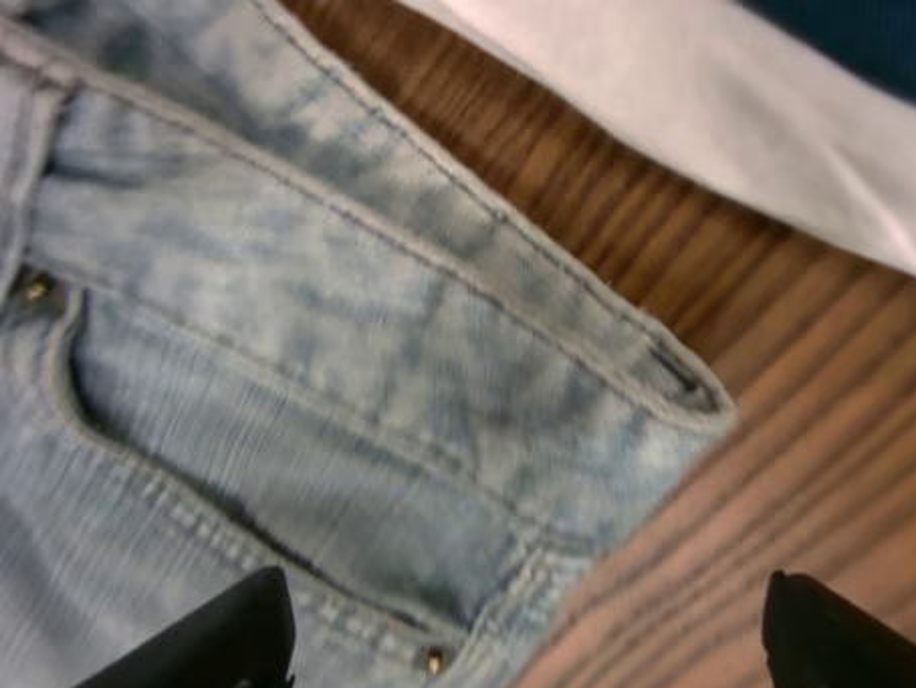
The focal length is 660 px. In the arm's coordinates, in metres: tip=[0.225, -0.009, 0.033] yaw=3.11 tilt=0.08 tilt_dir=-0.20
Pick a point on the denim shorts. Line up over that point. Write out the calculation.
Denim shorts: pixel (269, 360)
Where the gripper would land: (555, 481)
Error right in the picture ≈ -0.056 m
Error up in the picture ≈ 0.020 m
Picture right, in the arm's axes = (cos(yaw), sin(yaw)) = (cos(3.11), sin(3.11)) = (-1.000, 0.032)
Picture up, in the arm's axes = (-sin(yaw), cos(yaw)) = (-0.032, -1.000)
Move = error right × picture right + error up × picture up = -0.056 × (-1.000, 0.032) + 0.020 × (-0.032, -1.000) = (0.055, -0.022) m
New position = tip + move = (0.225, -0.009) + (0.055, -0.022) = (0.280, -0.031) m
Distance to move = √(0.055² + (-0.022)²) = 0.059 m
Already lined up (within 0.02 m)? 0.059 ≥ 0.02, so no
